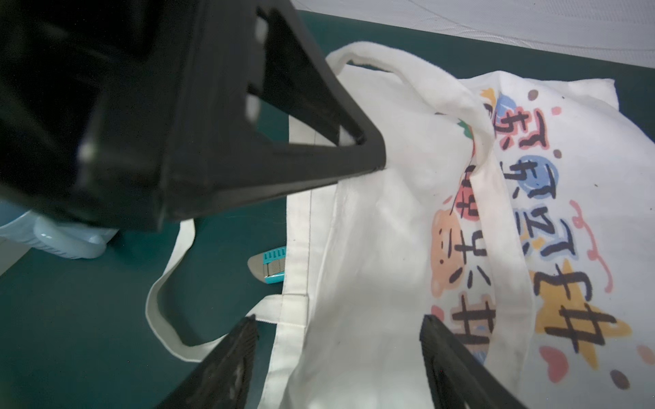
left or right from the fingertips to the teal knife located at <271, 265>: Left.
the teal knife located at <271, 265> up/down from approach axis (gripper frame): 3.5 inches down.
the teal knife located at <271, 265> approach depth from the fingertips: 5.5 inches.
